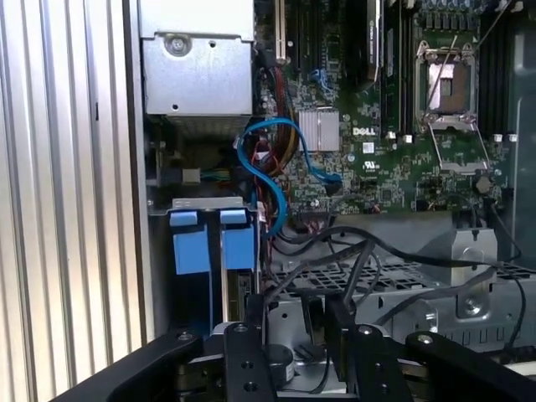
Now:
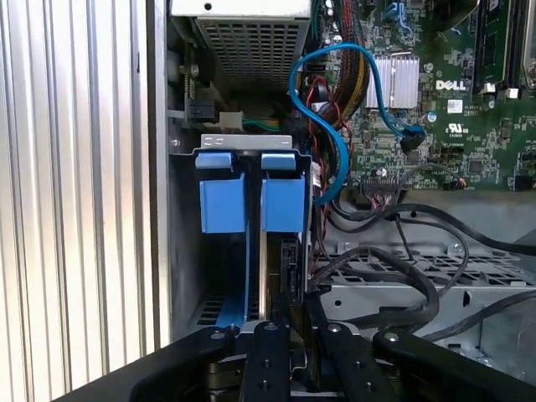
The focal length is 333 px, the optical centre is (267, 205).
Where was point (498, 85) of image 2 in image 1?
[397, 133]
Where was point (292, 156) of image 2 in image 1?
[243, 212]
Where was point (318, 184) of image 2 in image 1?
[264, 220]
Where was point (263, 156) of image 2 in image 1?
[221, 213]
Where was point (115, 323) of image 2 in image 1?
[84, 352]
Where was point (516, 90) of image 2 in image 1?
[410, 137]
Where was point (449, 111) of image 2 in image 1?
[364, 152]
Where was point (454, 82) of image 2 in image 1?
[366, 129]
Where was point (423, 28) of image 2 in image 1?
[340, 87]
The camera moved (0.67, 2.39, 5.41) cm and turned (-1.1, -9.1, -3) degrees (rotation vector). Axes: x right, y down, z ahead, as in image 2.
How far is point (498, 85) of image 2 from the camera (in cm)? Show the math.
Match in image 1: (397, 133)
Lens distortion: small
Corrected for the turn = (397, 133) rotated by (1.1, 9.1, 3) degrees = (468, 129)
Disparity in y = 129 − 85 = 44 px
Pixels from centre = 129 − 205 = -76 px
Depth = (focal length × move down − pixels from centre × move ahead) ÷ disparity = (333 × 2.39 − (-76) × 5.41) ÷ 44 = (795.87 − (-411.16)) ÷ 44 = 1207.03 ÷ 44 = 27.4 cm
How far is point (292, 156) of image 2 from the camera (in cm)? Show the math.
Match in image 1: (243, 212)
Lens distortion: small
Corrected for the turn = (243, 212) rotated by (1.1, 9.1, 3) degrees = (296, 206)
Disparity in y = 206 − 156 = 50 px
Pixels from centre = 206 − 205 = 1 px
Depth = (focal length × move down − pixels from centre × move ahead) ÷ disparity = (333 × 2.39 − 1 × 5.41) ÷ 50 = (795.87 − 5.41) ÷ 50 = 790.46 ÷ 50 = 15.8 cm
